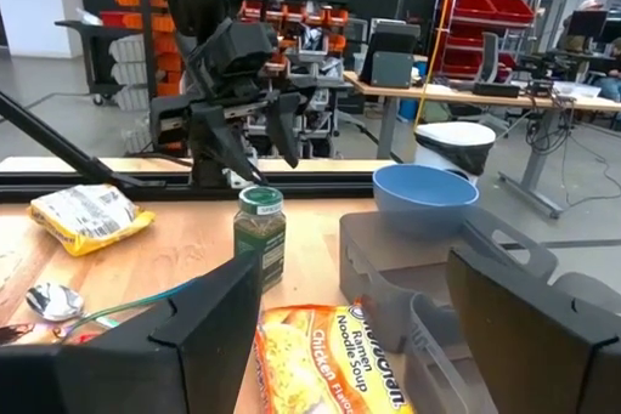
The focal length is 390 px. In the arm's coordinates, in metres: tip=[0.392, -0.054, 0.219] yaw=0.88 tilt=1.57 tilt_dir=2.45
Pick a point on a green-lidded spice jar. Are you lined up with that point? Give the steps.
Green-lidded spice jar: at (260, 220)
Going straight down, the gripper lands: below the image
Offset right in the image ~ -0.058 m
Offset up in the image ~ 0.255 m
Image right, in the arm's axes = (cos(yaw), sin(yaw)) = (cos(0.88), sin(0.88)) = (0.637, 0.771)
Image up, in the arm's axes = (-sin(yaw), cos(yaw)) = (-0.771, 0.637)
Move = offset right * image right + offset up * image up = -0.058 * (0.637, 0.771) + 0.255 * (-0.771, 0.637) = (-0.234, 0.118) m
New position = tip + move = (0.392, -0.054) + (-0.234, 0.118) = (0.158, 0.064) m
Length of the move = sqrt((-0.234)**2 + 0.118**2) = 0.262 m
Lined up (within 0.02 m)? 0.262 >= 0.02, so no
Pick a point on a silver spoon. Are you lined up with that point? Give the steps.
Silver spoon: at (55, 302)
Going straight down, the gripper lands: below the image
Offset right in the image ~ -0.242 m
Offset up in the image ~ 0.208 m
Image right, in the arm's axes = (cos(yaw), sin(yaw)) = (cos(0.88), sin(0.88)) = (0.637, 0.771)
Image up, in the arm's axes = (-sin(yaw), cos(yaw)) = (-0.771, 0.637)
Move = offset right * image right + offset up * image up = -0.242 * (0.637, 0.771) + 0.208 * (-0.771, 0.637) = (-0.315, -0.054) m
New position = tip + move = (0.392, -0.054) + (-0.315, -0.054) = (0.077, -0.108) m
Length of the move = sqrt((-0.315)**2 + (-0.054)**2) = 0.320 m
Lined up (within 0.02 m)? 0.320 >= 0.02, so no
